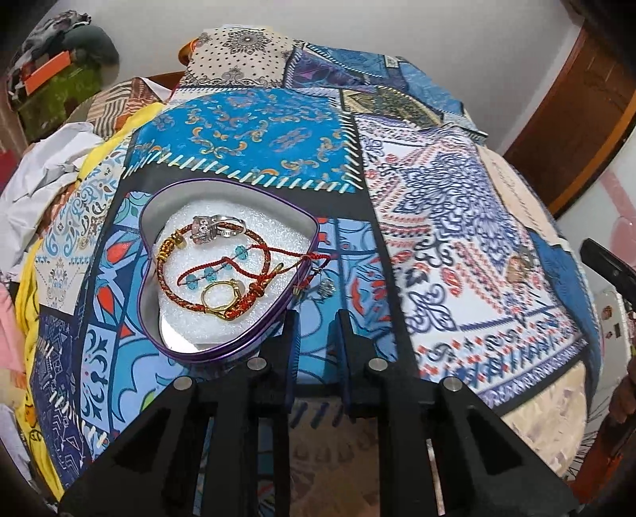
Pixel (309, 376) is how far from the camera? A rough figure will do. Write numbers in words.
Eleven centimetres.
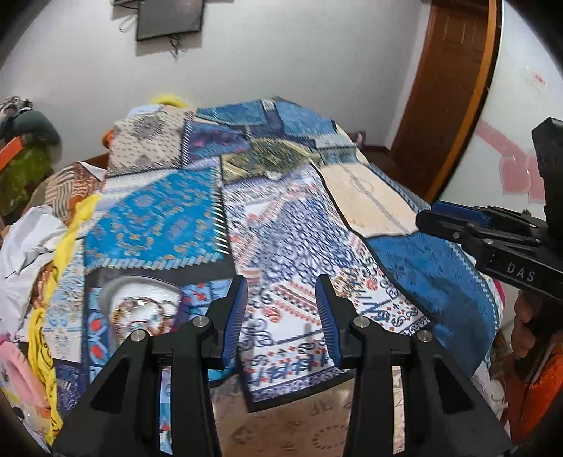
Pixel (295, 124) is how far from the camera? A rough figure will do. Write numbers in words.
Sixty-nine centimetres.
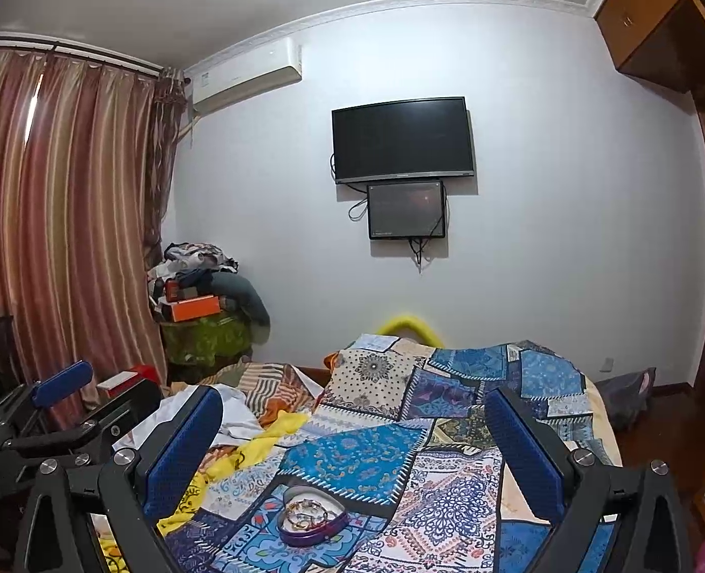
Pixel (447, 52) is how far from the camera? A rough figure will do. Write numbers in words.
One hundred thirty-eight centimetres.
